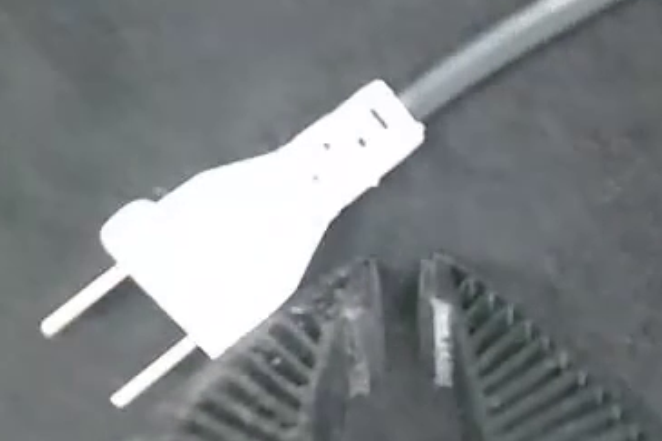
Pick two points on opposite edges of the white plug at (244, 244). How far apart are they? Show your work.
Actual size ≈ 2.1 cm
Edge pixels: (192, 178), (286, 298)
Size in the image = √((286 − 192)² + (298 − 178)²) = 152 px
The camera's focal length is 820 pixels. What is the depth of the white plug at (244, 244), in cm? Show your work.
Distance from the camera = focal length × actual size / size in the image = 820 × 2.1 / 152 = 11.3 cm
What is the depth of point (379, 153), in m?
0.111
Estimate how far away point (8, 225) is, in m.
0.106
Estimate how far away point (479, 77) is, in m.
0.112
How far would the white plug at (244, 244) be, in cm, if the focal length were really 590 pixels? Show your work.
Distance from the camera = focal length × actual size / size in the image = 590 × 2.1 / 152 = 8.2 cm
